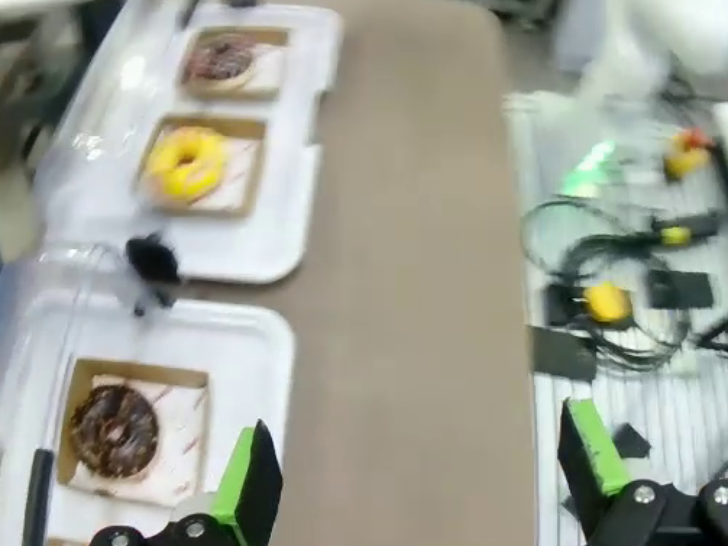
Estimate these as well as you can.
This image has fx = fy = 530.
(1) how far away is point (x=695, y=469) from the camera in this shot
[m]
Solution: The distance from the camera to point (x=695, y=469) is 0.631 m.
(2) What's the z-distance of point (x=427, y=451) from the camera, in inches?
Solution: In camera coordinates, point (x=427, y=451) has a depth of 19.3 in.
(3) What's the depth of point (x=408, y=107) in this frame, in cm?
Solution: Measured from the camera, point (x=408, y=107) is 68.3 cm away.
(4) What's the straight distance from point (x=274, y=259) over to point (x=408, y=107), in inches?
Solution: A straight line from point (x=274, y=259) to point (x=408, y=107) would be 11.6 in long.
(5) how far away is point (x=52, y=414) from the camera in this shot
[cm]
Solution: From the viewpoint of this photo, point (x=52, y=414) is 46.2 cm away.
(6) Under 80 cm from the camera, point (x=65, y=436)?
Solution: Yep.
